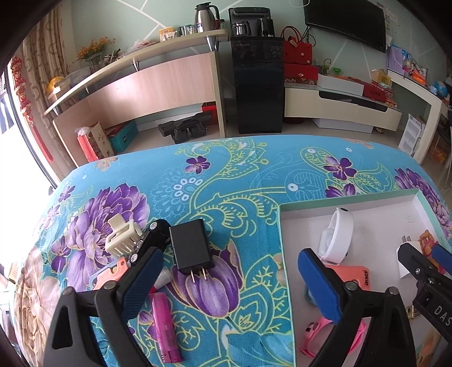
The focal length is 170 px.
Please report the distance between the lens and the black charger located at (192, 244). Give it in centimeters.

17.1

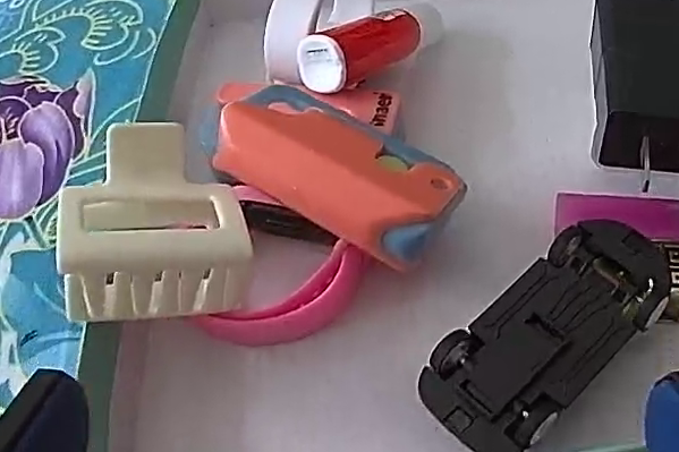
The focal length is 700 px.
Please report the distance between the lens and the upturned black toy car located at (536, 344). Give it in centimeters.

16.4

